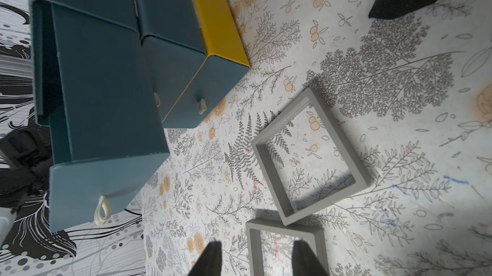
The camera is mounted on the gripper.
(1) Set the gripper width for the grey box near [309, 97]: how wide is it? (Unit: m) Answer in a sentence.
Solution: The width of the grey box near [309, 97] is 0.110 metres.
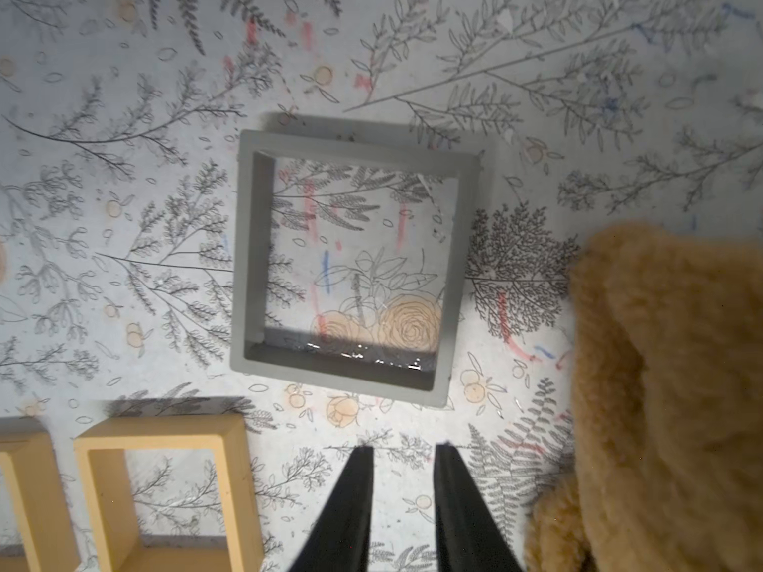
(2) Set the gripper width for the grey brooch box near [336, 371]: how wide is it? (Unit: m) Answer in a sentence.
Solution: The width of the grey brooch box near [336, 371] is 0.112 metres.
